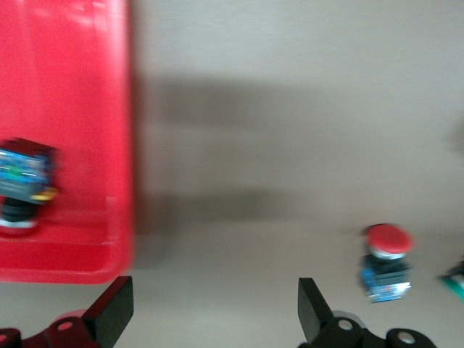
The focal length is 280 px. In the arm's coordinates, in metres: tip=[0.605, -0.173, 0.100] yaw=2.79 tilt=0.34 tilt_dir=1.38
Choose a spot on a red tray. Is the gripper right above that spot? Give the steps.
Red tray: pixel (65, 48)
Going straight down, the gripper lands at: (216, 195)
Error right in the image ≈ -0.107 m
Error up in the image ≈ 0.128 m
Image right, in the arm's axes = (cos(yaw), sin(yaw)) = (cos(2.79), sin(2.79)) = (-0.939, 0.344)
Image up, in the arm's axes = (-sin(yaw), cos(yaw)) = (-0.344, -0.939)
Move = error right × image right + error up × image up = -0.107 × (-0.939, 0.344) + 0.128 × (-0.344, -0.939) = (0.056, -0.157) m
Target = tip + move = (0.605, -0.173) + (0.056, -0.157) = (0.661, -0.330) m
Length of the move = √(0.056² + (-0.157)²) = 0.167 m
Lined up (within 0.02 m)? 0.167 ≥ 0.02, so no
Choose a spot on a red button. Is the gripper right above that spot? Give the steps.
Red button: pixel (388, 238)
Going straight down, the gripper lands at: (216, 195)
Error right in the image ≈ 0.169 m
Error up in the image ≈ -0.048 m
Image right, in the arm's axes = (cos(yaw), sin(yaw)) = (cos(2.79), sin(2.79)) = (-0.939, 0.344)
Image up, in the arm's axes = (-sin(yaw), cos(yaw)) = (-0.344, -0.939)
Move = error right × image right + error up × image up = 0.169 × (-0.939, 0.344) + (-0.048) × (-0.344, -0.939) = (-0.142, 0.103) m
Target = tip + move = (0.605, -0.173) + (-0.142, 0.103) = (0.463, -0.070) m
Length of the move = √((-0.142)² + 0.103²) = 0.175 m
Lined up (within 0.02 m)? 0.175 ≥ 0.02, so no
